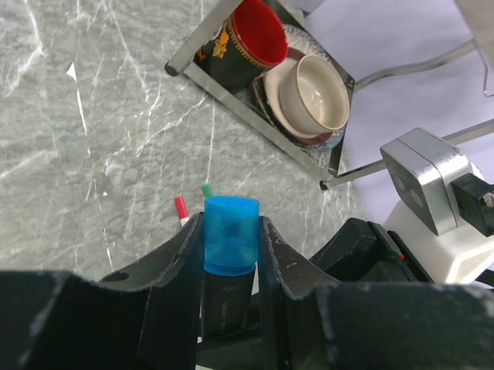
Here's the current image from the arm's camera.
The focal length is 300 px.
Q: Work out how far left or right the blue cap at (230, 216) is from the claw.
A: left 0.1 cm
Q: Does the red cap at (181, 206) appear on the left or right relative to the tool tip?
A: left
Q: By how much, and which way, is the green cap at (206, 189) off to the side of the gripper?
A: left 5.6 cm
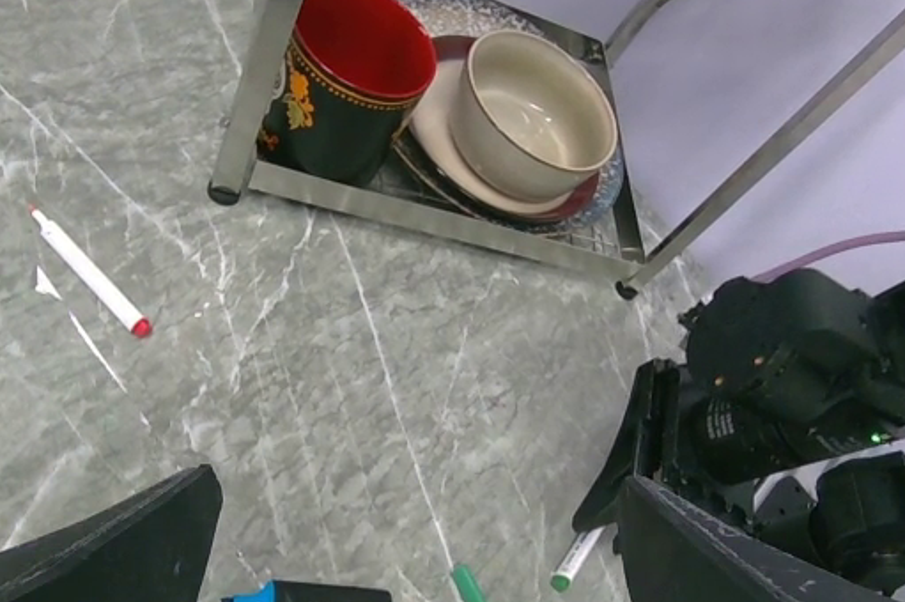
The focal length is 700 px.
Q: Work out how far left or right the pen at (89, 273) is from the claw.
A: left 22.1 cm
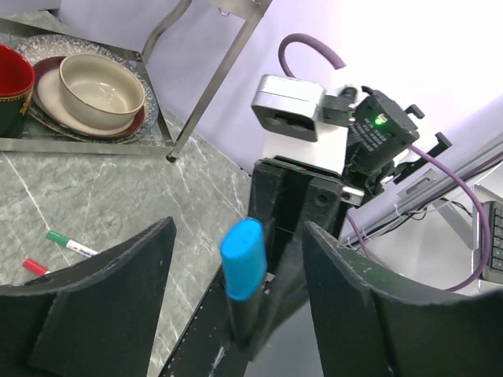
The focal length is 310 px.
Q: Work out how far left or right the red cap at (30, 265) is from the claw.
A: left 28.9 cm
